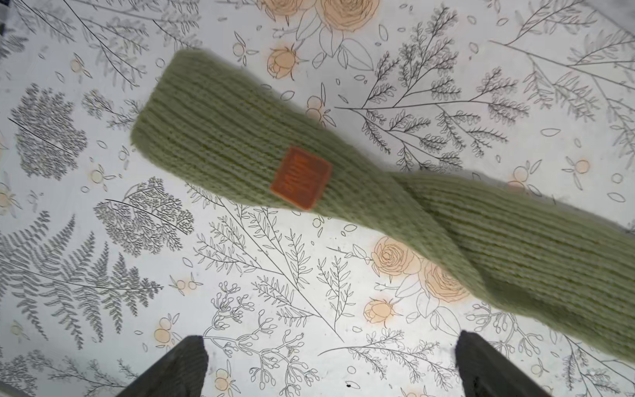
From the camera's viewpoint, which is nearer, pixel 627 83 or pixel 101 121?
pixel 627 83

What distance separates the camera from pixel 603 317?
0.159 m

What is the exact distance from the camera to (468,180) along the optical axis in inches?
6.58

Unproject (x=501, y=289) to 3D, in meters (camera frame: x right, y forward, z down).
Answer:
(0.121, 0.167, 0.055)

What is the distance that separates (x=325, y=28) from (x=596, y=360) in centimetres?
28.0

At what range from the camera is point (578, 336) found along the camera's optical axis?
0.542 ft

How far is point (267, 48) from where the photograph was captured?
173mm

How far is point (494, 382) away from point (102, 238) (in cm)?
25.2

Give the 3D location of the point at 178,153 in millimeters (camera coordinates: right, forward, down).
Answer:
(-95, 184, -29)

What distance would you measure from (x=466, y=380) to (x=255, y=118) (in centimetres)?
16.4

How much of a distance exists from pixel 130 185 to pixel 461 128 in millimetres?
235

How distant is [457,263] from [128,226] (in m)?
0.236

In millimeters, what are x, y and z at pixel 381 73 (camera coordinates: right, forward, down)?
(42, 167, -75)

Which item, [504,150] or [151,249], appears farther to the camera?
[151,249]

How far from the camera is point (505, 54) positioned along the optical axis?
0.157m

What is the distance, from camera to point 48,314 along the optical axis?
22.0 cm

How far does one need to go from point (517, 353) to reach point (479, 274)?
0.067m

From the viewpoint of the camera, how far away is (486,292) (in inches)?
6.58

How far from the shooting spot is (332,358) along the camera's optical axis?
0.197m

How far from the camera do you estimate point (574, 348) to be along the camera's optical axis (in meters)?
0.174

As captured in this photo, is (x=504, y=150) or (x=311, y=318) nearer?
(x=504, y=150)
